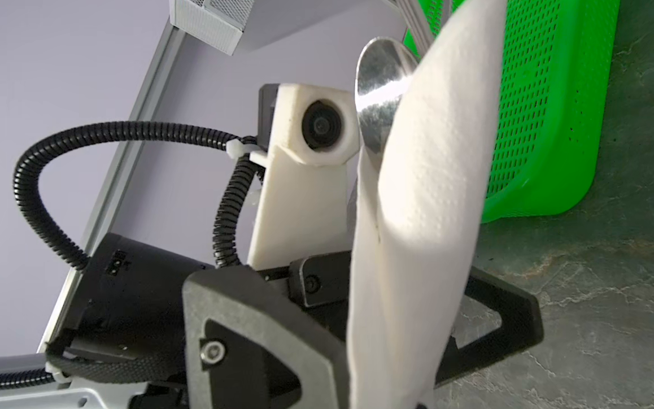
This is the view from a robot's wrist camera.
Q: Need to know the nearer one: the surface at <120, 196> or the surface at <109, 395>.
A: The surface at <109, 395>.
Q: Need to know the nearer one: the surface at <18, 399> or the surface at <66, 206>.
A: The surface at <18, 399>.
Q: Need to know the nearer one: the surface at <296, 6> or the surface at <522, 336>.
A: The surface at <522, 336>.
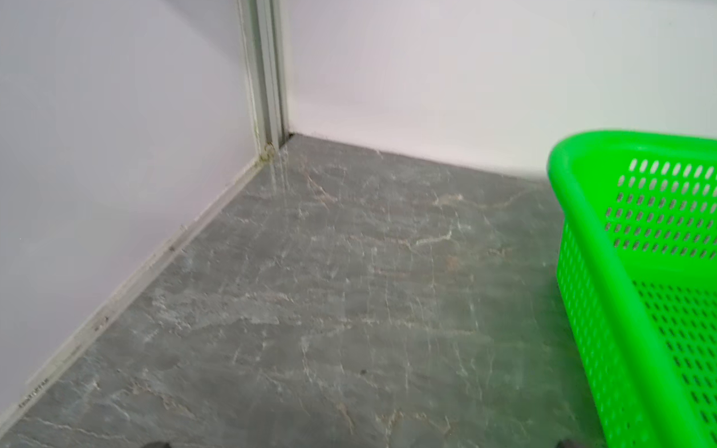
Q: Need to know the nearer one: the surface at <699, 195> or the surface at <524, 157>.
A: The surface at <699, 195>.
Q: Need to know the nearer one: the surface at <225, 33> or the surface at <278, 340>.
A: The surface at <278, 340>.
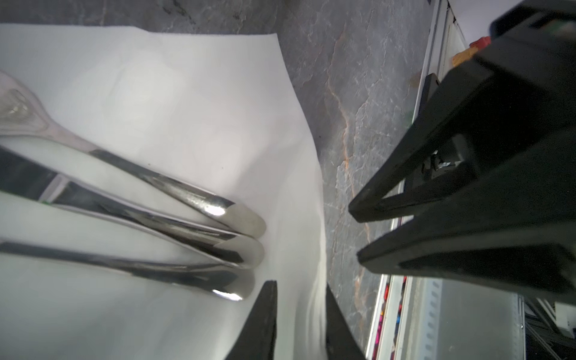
Q: Need to know the nearer one: the surface at <283, 299> or the surface at <407, 331>.
A: The surface at <283, 299>.
Q: Need to know the nearer one: the surface at <187, 75> or the surface at <65, 240>.
A: The surface at <65, 240>.
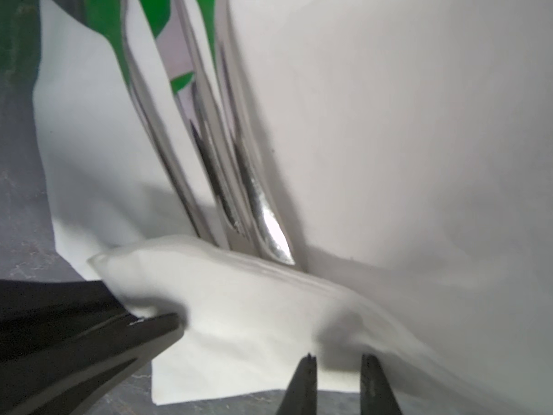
Q: Need to know the nearer one: the surface at <475, 60> or the surface at <326, 186>.
A: The surface at <475, 60>.
